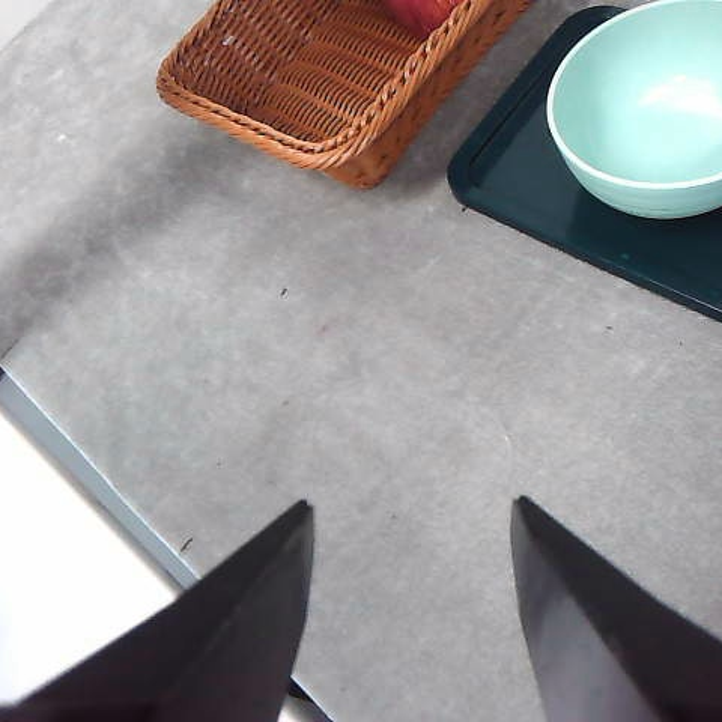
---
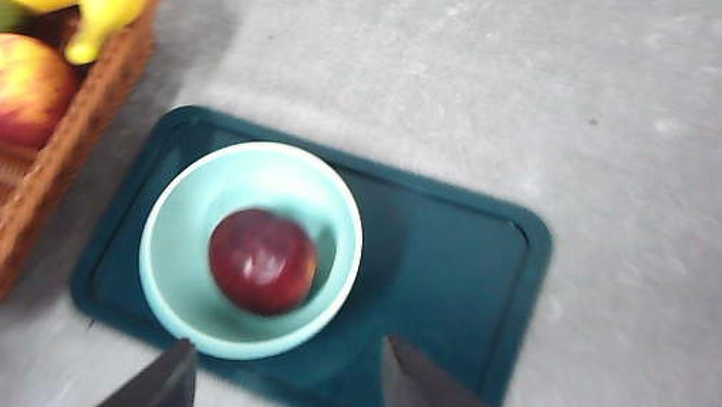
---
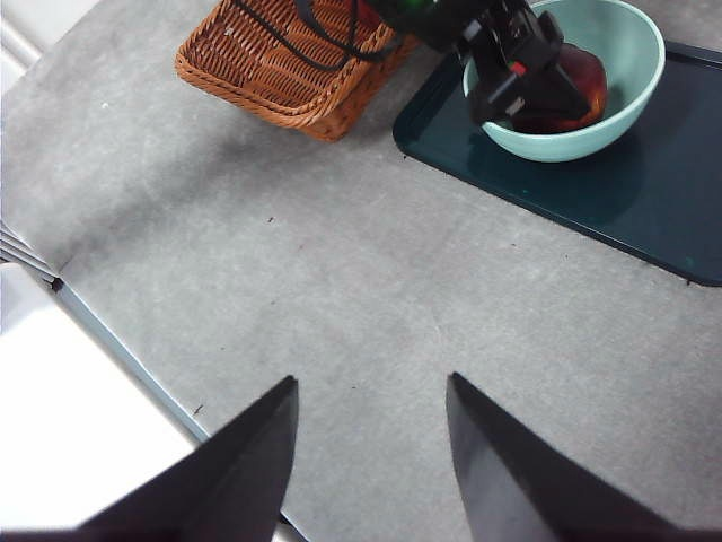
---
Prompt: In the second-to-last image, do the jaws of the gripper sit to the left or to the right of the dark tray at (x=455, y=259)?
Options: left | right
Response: left

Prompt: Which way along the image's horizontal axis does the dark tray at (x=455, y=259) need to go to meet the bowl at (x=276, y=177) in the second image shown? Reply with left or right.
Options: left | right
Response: left

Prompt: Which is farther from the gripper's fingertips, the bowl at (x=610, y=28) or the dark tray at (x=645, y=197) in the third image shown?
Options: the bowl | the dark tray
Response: the bowl

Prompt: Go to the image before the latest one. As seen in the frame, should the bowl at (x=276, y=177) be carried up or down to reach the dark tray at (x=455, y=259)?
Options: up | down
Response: down

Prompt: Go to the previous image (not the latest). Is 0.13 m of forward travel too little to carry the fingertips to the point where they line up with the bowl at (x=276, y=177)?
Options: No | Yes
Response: Yes

